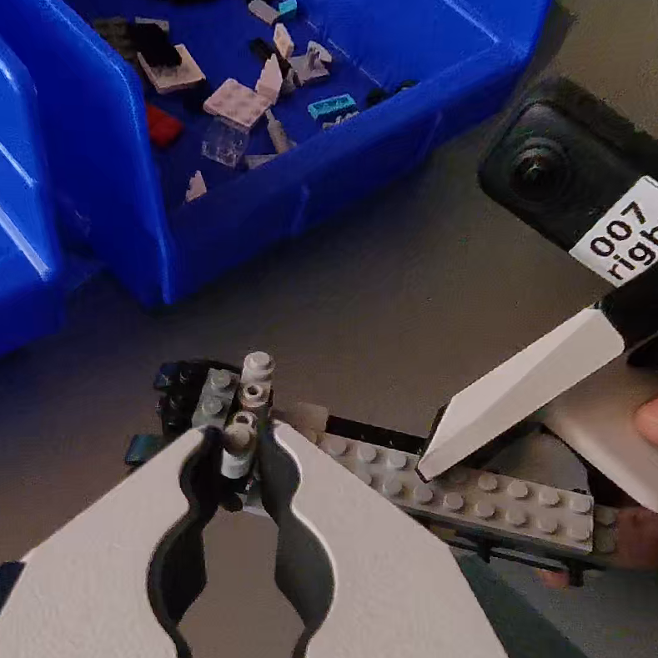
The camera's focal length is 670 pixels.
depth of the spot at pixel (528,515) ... 17.4 centimetres
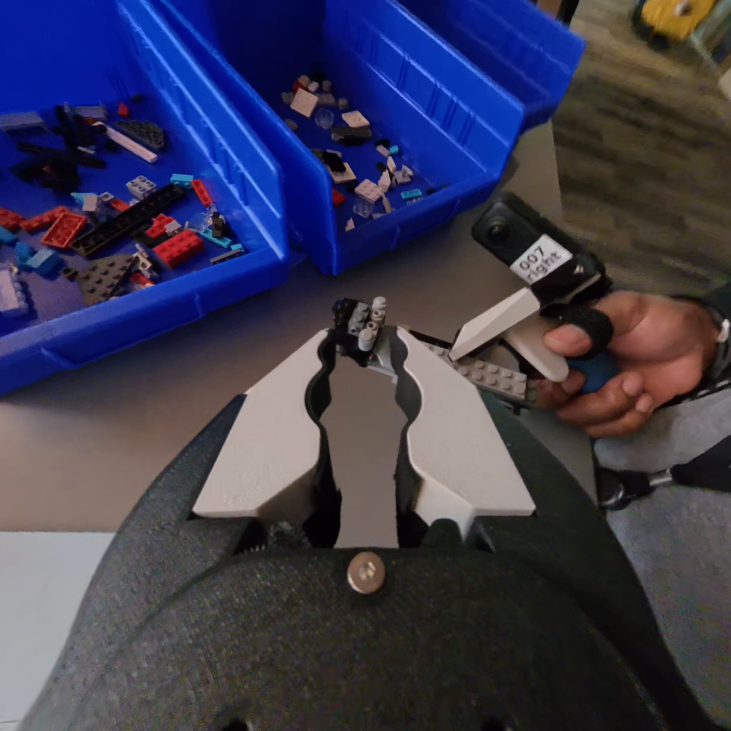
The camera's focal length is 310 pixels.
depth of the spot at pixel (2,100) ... 26.2 centimetres
